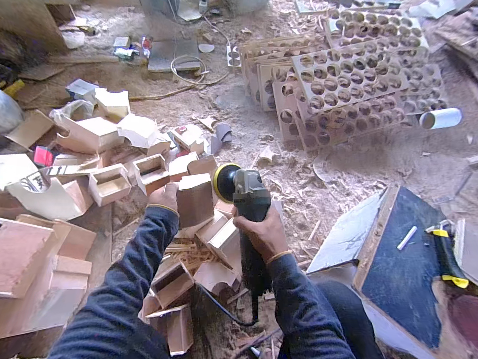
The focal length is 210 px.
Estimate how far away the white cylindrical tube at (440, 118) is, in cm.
104.0
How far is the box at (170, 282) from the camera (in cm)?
57.5
